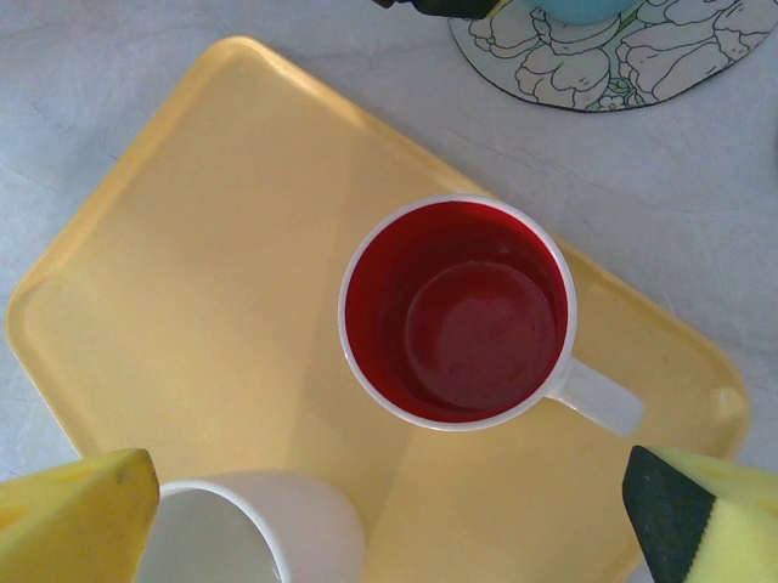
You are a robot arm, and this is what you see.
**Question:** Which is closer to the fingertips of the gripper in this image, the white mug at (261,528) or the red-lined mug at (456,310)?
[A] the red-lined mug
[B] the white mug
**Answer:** B

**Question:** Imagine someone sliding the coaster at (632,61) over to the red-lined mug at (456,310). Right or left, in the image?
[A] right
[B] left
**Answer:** B

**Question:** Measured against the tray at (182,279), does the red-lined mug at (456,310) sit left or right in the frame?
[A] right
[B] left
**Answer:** A

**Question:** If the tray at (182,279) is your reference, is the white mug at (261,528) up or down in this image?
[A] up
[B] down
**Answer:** B

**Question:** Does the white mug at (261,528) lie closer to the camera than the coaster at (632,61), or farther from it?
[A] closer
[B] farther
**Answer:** A

